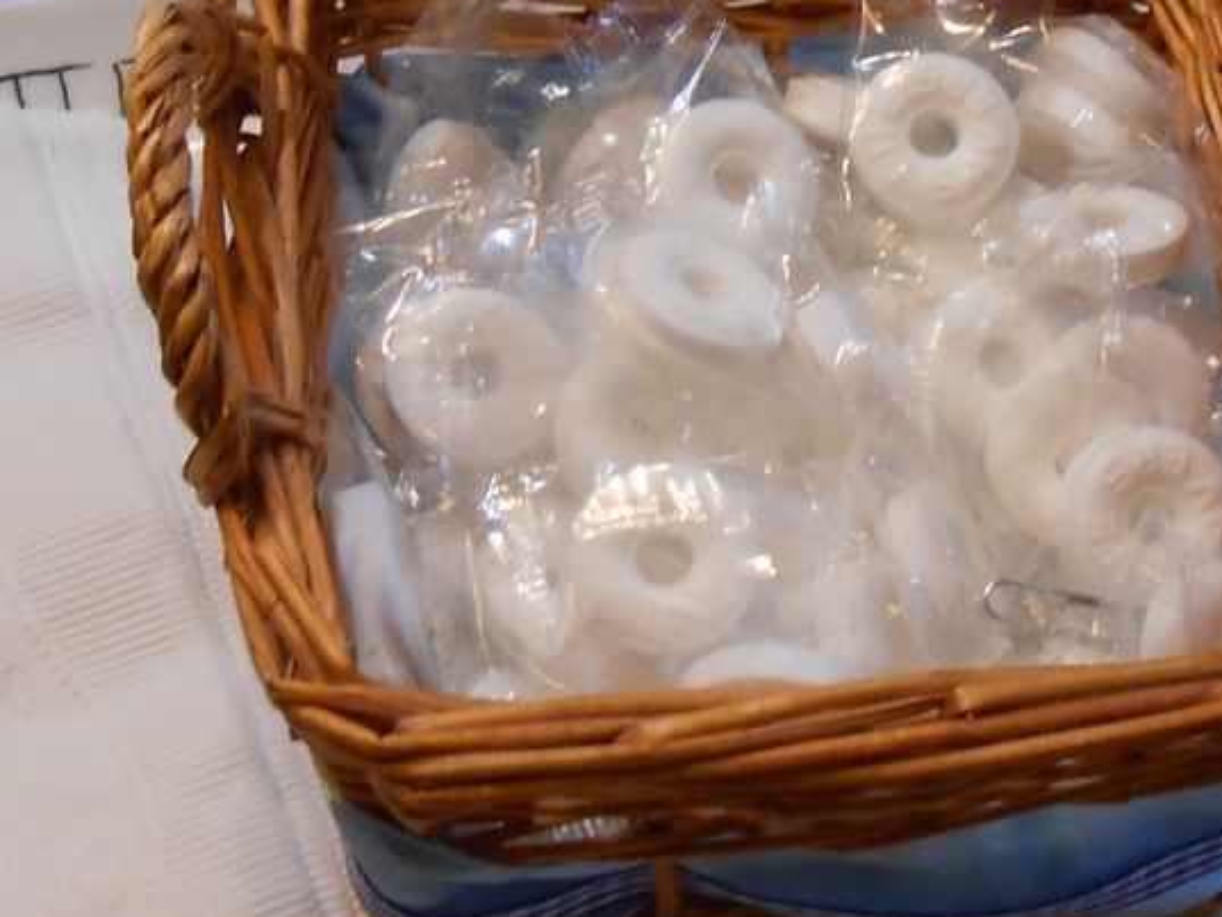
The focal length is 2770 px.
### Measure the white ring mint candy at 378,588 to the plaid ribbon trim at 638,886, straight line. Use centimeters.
About 4.6 centimetres

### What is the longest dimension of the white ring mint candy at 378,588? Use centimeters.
About 2.4 centimetres

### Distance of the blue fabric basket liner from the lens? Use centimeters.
About 31.9 centimetres

